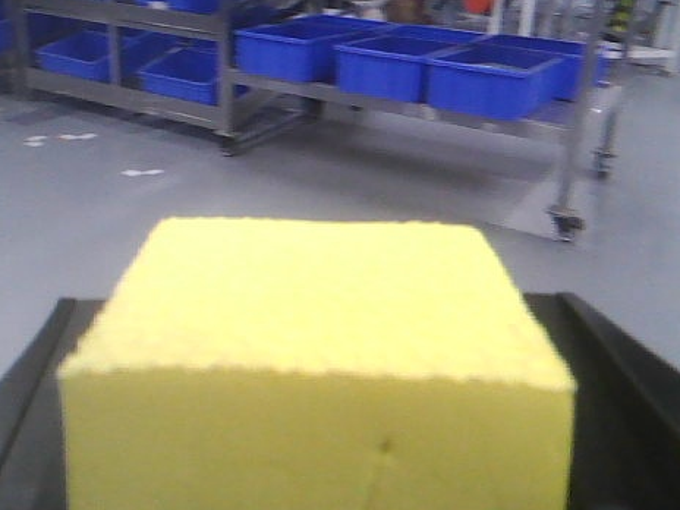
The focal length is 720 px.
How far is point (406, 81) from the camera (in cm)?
245.2
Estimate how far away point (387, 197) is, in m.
2.671
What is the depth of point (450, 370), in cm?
7.3
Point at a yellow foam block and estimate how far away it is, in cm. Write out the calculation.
Location: (317, 364)
Edges: (59, 370), (569, 370)
Size in the image = 569 - 59 = 510 px
True size ~ 5.2 cm
Depth = focal length * true size / size in the image = 720 * 5.2 / 510 = 7.3 cm
